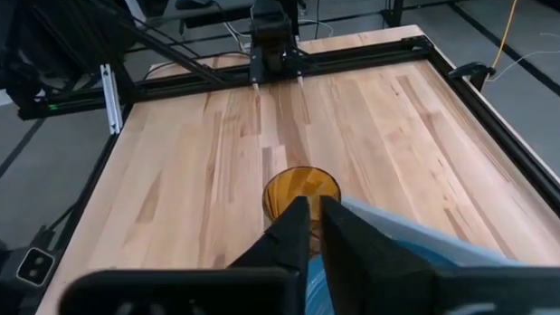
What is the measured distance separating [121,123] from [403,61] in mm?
684

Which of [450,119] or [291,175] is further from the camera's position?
[450,119]

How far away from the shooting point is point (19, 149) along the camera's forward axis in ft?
7.180

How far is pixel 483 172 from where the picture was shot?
1.496ft

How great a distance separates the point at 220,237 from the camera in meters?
0.446

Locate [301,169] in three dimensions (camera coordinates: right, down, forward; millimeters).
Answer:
(27, 15, 359)

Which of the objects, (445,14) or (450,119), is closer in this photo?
(450,119)

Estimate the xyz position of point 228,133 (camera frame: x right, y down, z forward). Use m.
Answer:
(-0.106, -0.050, 0.612)

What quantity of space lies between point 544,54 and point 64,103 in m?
2.927

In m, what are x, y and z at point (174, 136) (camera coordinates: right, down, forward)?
(-0.224, -0.045, 0.629)

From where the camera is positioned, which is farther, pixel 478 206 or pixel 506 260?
pixel 478 206

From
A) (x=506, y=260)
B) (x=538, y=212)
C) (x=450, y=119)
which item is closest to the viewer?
(x=506, y=260)

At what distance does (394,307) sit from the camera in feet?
0.157

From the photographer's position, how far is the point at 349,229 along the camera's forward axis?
77 mm

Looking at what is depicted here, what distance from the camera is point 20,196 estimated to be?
185.8 centimetres

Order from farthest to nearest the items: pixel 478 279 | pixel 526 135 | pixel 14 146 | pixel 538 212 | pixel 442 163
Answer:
pixel 14 146
pixel 526 135
pixel 442 163
pixel 538 212
pixel 478 279

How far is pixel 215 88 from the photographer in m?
0.728

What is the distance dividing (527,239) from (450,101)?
11.96 inches

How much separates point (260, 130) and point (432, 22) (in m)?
2.818

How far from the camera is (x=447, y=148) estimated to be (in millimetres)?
500

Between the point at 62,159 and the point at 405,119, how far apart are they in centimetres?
228.6

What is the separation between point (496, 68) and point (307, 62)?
2.072 m

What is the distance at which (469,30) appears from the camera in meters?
2.504
